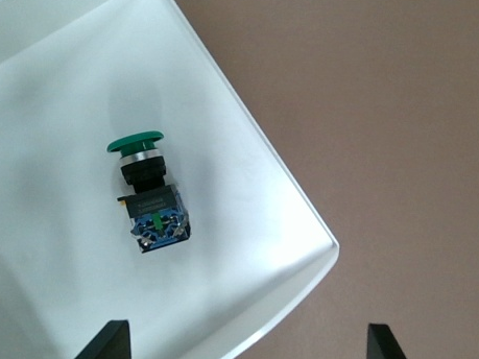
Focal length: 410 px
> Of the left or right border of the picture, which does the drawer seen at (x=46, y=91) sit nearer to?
left
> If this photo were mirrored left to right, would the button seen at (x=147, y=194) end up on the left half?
no
